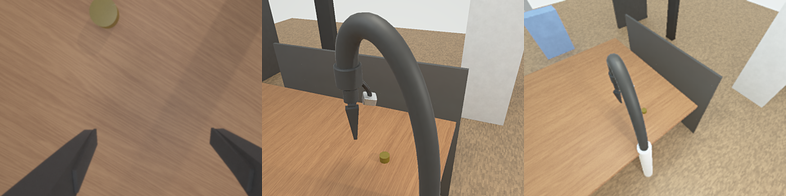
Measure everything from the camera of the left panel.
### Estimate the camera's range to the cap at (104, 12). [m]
0.250

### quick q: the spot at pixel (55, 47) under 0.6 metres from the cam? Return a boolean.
True

